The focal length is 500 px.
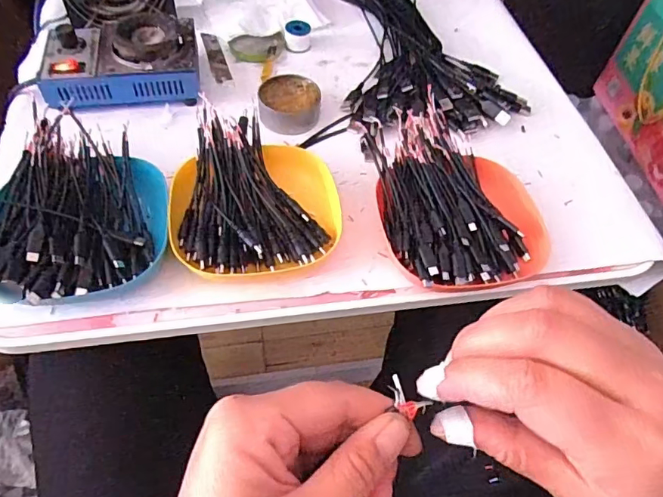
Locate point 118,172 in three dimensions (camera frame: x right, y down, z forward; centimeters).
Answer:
(-18.3, -6.5, 43.1)

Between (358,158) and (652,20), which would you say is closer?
(358,158)

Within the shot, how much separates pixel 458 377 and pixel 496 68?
499 mm

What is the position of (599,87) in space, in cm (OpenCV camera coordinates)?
(53.2, -32.0, 99.8)

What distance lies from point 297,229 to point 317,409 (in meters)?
0.24

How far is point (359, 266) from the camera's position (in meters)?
0.43

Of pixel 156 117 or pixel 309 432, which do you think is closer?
pixel 309 432

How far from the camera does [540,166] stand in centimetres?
51.0

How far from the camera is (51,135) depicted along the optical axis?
432mm

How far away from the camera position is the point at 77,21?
576 millimetres

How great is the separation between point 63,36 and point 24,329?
299mm

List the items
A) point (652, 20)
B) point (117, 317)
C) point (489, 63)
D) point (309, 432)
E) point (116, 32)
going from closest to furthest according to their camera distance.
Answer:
point (309, 432) → point (117, 317) → point (116, 32) → point (489, 63) → point (652, 20)

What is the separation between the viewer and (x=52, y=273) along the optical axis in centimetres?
36.4

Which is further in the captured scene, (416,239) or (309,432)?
(416,239)

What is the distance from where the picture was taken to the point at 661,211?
0.89 metres

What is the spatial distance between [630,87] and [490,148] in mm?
598

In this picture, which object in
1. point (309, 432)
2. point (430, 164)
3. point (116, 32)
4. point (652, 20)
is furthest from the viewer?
point (652, 20)

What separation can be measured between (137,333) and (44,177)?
152 millimetres

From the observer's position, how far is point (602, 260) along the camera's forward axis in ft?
1.46

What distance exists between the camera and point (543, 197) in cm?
48.8

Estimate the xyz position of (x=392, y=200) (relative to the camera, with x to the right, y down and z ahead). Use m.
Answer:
(0.053, -0.042, 0.436)

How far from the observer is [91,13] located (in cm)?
57.2

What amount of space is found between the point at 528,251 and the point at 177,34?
39.9 cm
